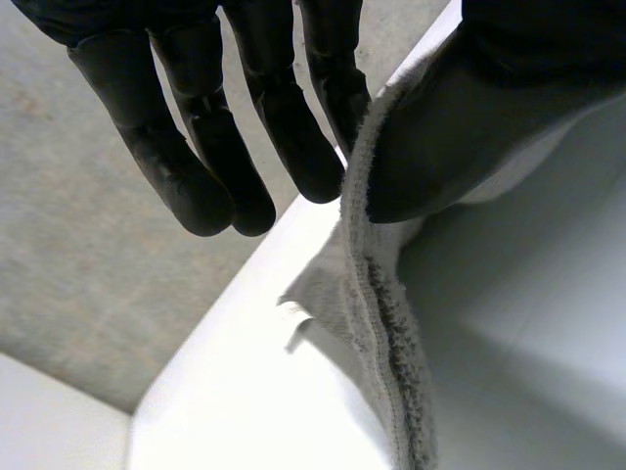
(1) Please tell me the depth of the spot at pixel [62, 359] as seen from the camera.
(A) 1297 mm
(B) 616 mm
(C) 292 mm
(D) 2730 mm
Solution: (B)
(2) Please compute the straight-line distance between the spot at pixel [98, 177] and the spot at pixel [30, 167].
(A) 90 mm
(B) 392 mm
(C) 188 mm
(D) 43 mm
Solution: (A)
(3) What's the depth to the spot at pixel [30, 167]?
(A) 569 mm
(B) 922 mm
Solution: (A)
